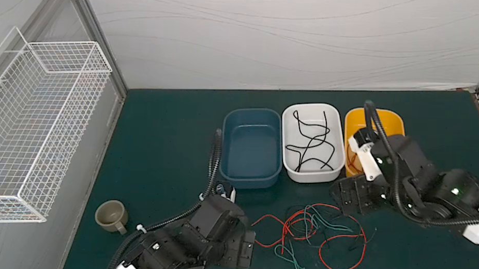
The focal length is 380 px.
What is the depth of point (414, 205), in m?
0.551
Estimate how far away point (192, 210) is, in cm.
57.9
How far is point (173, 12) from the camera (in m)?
1.035
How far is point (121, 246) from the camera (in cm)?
52.3
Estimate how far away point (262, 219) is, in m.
0.937
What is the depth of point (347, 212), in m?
0.677
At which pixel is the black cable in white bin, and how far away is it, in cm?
(321, 140), 109.4 cm
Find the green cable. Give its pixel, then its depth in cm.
(287, 254), 88.5 cm
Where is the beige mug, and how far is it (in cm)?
(110, 215), 93.0 cm
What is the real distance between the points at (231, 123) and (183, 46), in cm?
27.1
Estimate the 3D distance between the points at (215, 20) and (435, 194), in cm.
78.1
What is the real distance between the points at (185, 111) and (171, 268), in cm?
65.5
